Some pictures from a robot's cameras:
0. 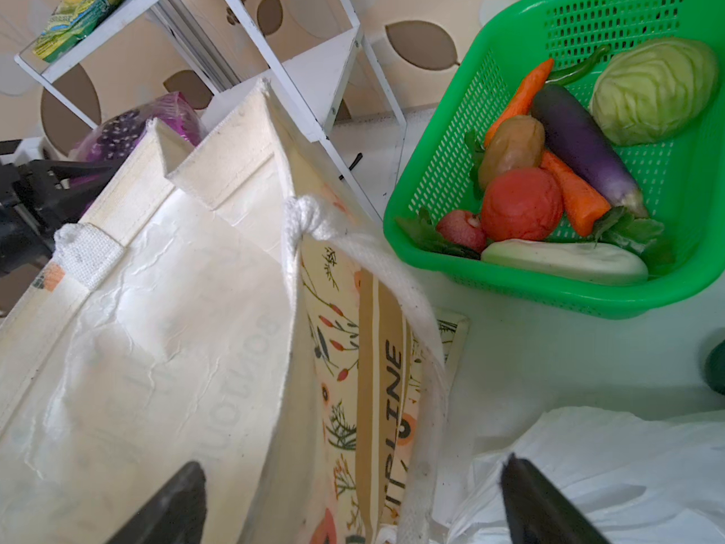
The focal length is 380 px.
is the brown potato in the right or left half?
right
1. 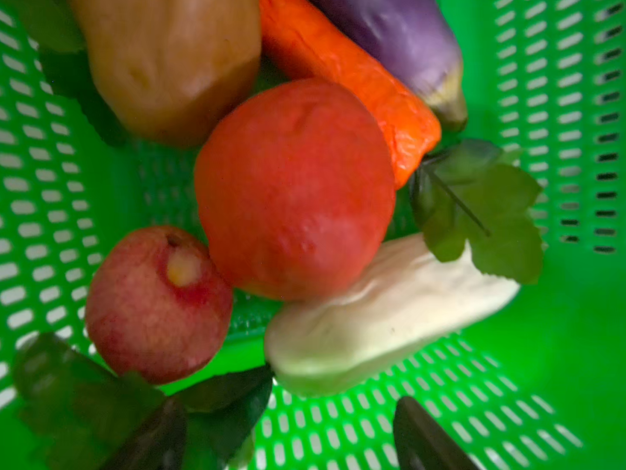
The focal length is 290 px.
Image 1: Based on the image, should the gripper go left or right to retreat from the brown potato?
right
